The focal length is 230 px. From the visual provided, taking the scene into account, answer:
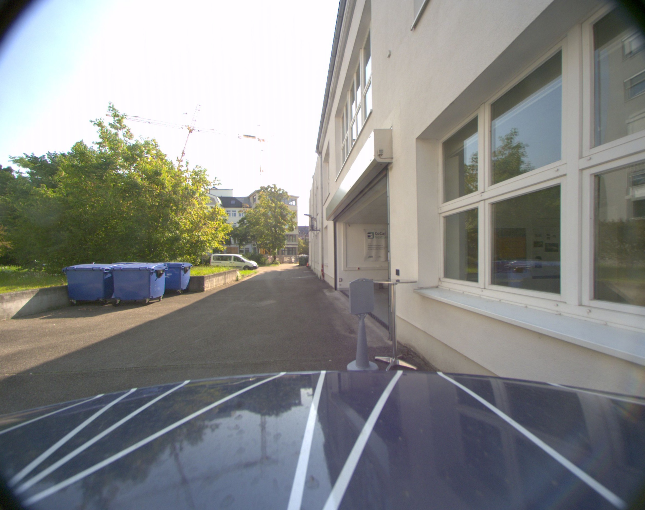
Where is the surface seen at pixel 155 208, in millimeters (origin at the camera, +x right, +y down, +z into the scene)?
(-8769, -2523, 11774)

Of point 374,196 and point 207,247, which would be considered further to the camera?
point 207,247

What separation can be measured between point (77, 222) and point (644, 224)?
17.4 meters

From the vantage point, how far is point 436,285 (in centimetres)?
315

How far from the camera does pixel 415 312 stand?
10.5ft

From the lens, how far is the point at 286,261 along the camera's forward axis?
50.9 meters

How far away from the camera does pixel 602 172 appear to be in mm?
1434

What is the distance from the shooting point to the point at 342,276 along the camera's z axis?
10.3m

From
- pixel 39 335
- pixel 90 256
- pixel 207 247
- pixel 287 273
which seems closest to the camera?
pixel 39 335

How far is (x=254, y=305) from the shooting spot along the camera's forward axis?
325 inches

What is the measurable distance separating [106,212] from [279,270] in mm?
17073

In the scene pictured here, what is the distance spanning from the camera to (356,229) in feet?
33.9

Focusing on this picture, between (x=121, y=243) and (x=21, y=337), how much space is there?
7561 millimetres

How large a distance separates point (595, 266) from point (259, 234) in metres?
40.0

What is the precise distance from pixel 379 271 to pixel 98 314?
33.2ft

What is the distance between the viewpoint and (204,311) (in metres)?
7.33

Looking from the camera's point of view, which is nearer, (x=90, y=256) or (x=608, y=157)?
(x=608, y=157)

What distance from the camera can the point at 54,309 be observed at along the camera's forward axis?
6.80 meters

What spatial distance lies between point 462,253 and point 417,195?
1057mm

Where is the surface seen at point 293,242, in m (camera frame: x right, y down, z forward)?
(-9.79, -4.89, 72.68)

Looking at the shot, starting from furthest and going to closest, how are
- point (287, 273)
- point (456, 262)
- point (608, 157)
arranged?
point (287, 273)
point (456, 262)
point (608, 157)

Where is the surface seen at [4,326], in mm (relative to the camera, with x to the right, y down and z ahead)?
(-7939, 1718, 5635)

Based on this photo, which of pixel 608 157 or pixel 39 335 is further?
pixel 39 335
